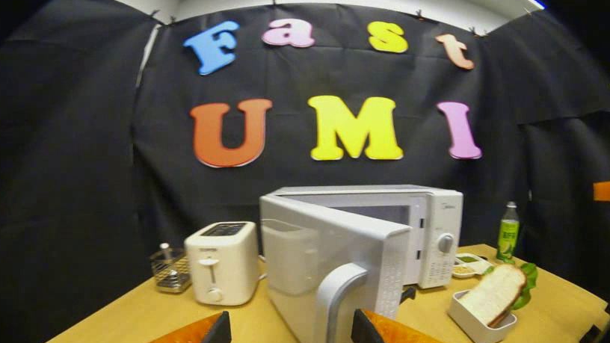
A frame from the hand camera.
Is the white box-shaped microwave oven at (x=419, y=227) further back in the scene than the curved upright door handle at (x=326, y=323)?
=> yes
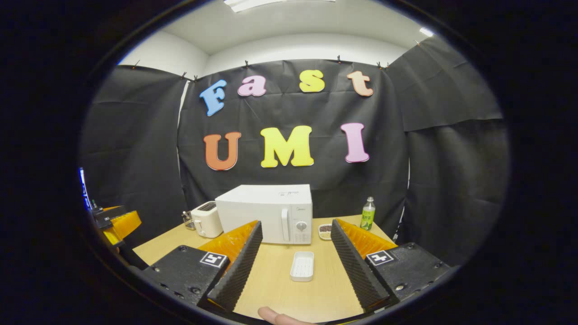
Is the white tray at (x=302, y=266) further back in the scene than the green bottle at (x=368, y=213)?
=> no
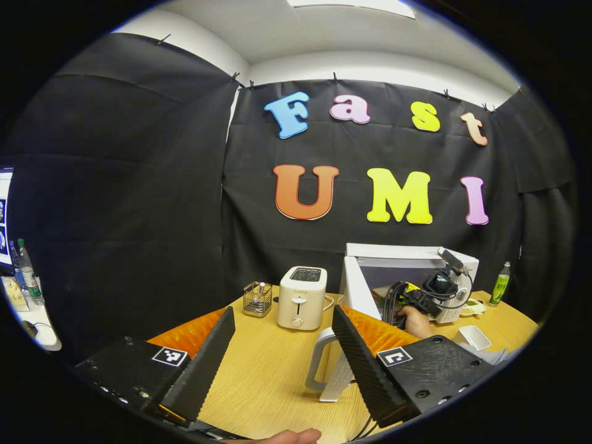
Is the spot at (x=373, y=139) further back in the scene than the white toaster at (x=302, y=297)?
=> yes
